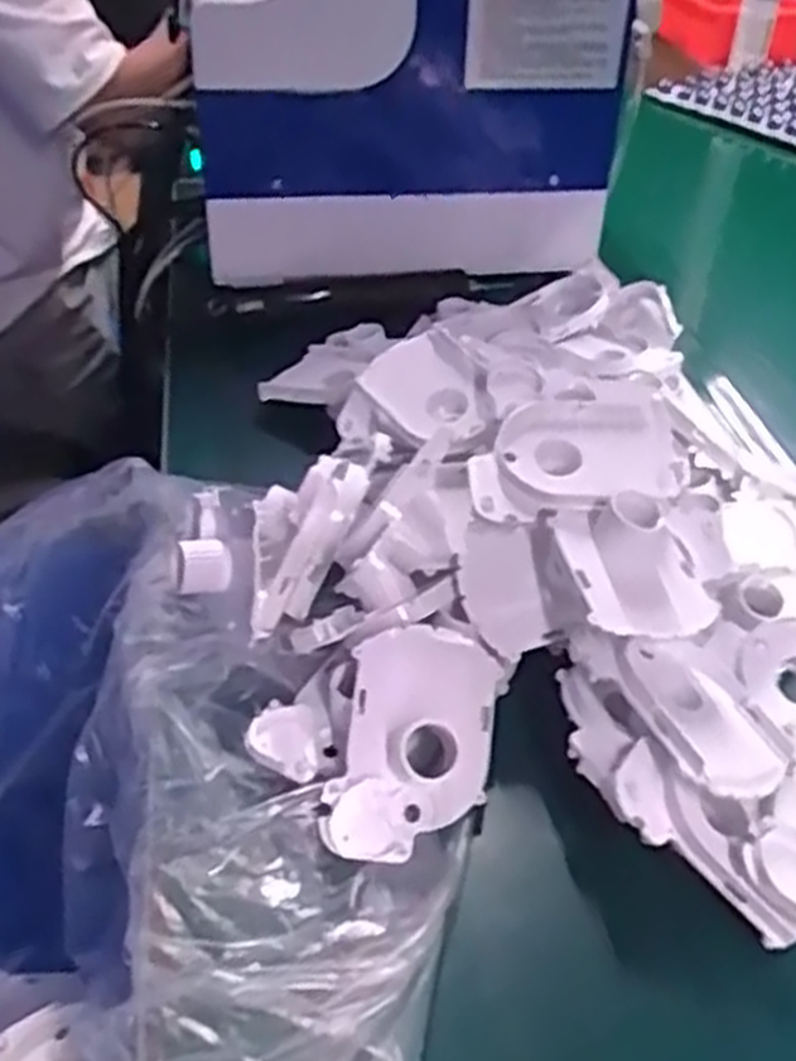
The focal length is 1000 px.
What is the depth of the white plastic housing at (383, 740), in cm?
44.7
